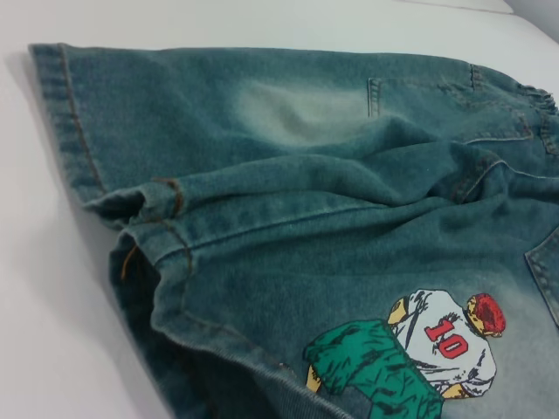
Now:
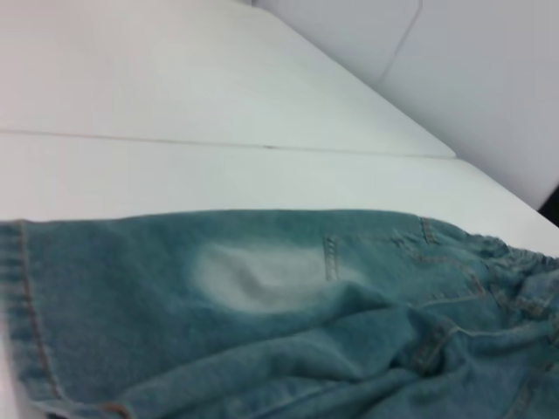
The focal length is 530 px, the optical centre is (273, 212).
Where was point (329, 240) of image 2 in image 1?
[373, 83]
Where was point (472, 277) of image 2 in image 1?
[520, 119]
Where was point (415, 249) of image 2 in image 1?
[462, 96]
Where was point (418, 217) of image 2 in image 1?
[469, 65]
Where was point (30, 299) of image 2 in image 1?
[76, 117]
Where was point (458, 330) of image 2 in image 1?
[502, 162]
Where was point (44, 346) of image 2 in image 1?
[94, 160]
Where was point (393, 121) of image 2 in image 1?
out of view
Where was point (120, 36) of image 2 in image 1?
out of view
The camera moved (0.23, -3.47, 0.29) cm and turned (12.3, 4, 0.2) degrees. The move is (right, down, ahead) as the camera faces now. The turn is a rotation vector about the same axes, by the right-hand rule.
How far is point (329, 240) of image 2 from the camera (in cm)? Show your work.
In image 1: (373, 83)
Lens distortion: small
Corrected for the turn = (373, 83) rotated by (-12.3, -4, -0.2) degrees = (333, 200)
Shift in y = 200 − 240 = -40 px
Pixels from centre = 200 − 212 = -12 px
Depth = (focal length × move down − pixels from centre × move ahead) / shift = (530 × (-3.47) − (-12) × 0.29) / (-40) = (-1839.1 − (-3.48)) / (-40) = -1835.62 / (-40) = 45.9 cm
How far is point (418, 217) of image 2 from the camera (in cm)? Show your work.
In image 1: (469, 65)
Lens distortion: small
Corrected for the turn = (469, 65) rotated by (-12.3, -4, -0.2) degrees = (422, 184)
Shift in y = 184 − 217 = -33 px
Pixels from centre = 184 − 212 = -28 px
Depth = (focal length × move down − pixels from centre × move ahead) / shift = (530 × (-3.47) − (-28) × 0.29) / (-33) = (-1839.1 − (-8.12)) / (-33) = -1830.98 / (-33) = 55.5 cm
